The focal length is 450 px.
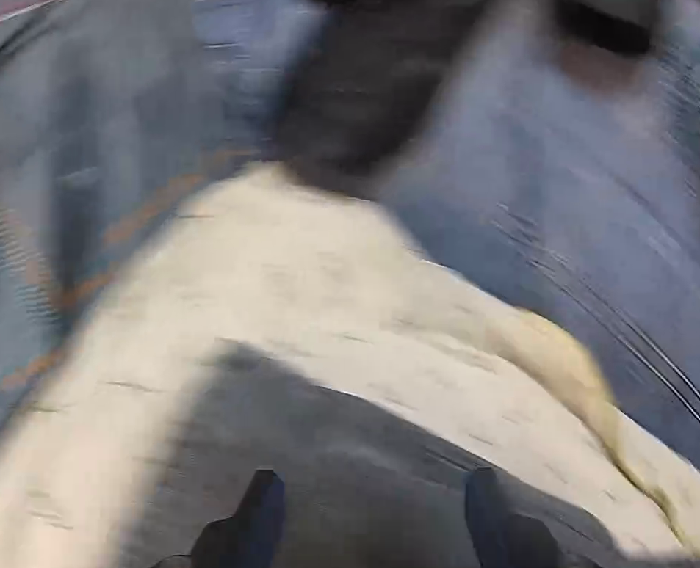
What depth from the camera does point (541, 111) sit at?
325mm

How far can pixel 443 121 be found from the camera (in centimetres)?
34.6

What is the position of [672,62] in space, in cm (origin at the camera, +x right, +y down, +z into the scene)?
(26.5, -20.4, 27.9)

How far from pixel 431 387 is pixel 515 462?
0.268 ft

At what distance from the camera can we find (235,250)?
12.04 inches

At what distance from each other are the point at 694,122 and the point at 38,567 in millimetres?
522

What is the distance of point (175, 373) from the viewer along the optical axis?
0.24 m

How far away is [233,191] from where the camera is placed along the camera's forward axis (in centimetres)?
33.0

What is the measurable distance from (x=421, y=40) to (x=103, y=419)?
33.3cm

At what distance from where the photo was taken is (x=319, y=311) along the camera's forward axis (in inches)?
12.23

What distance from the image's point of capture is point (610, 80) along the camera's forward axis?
12.00 inches

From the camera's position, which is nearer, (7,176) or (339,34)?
(7,176)

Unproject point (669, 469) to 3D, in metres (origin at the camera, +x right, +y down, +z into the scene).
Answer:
(0.310, 0.166, 0.330)

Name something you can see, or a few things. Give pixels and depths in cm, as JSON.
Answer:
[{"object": "blue-grey bedspread", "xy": [625, 214], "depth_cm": 32.3}]

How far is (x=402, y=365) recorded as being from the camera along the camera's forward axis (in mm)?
310

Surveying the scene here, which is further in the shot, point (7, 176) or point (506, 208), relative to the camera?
point (506, 208)

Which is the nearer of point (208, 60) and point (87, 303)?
point (87, 303)

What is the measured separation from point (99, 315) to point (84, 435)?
3.02 inches
